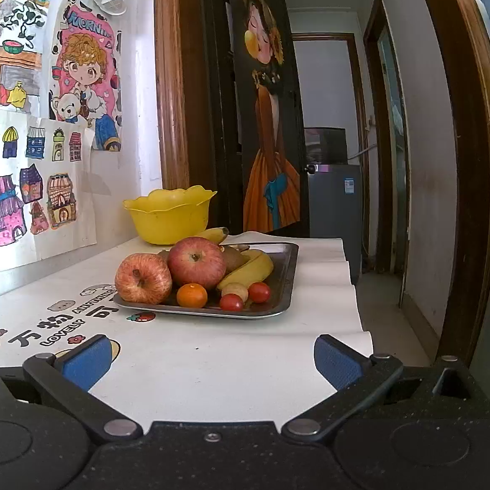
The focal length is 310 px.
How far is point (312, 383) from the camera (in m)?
0.198
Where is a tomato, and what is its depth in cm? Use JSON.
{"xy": [259, 291], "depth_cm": 33.5}
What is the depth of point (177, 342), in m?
0.268
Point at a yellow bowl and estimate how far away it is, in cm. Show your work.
Pixel: (163, 216)
Endpoints: (135, 226), (209, 200)
Apparent size = sqrt((209 - 135)**2 + (226 - 200)**2) = 78 px
True size ~ 16.9 cm
Distance = focal length * true size / apparent size = 310 * 16.9 / 78 = 67.2 cm
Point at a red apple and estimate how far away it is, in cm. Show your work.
Pixel: (193, 259)
Endpoints: (168, 257), (225, 266)
Apparent size = sqrt((225 - 168)**2 + (266 - 257)**2) = 58 px
True size ~ 6.8 cm
Distance = focal length * true size / apparent size = 310 * 6.8 / 58 = 36.3 cm
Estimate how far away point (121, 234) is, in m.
0.729
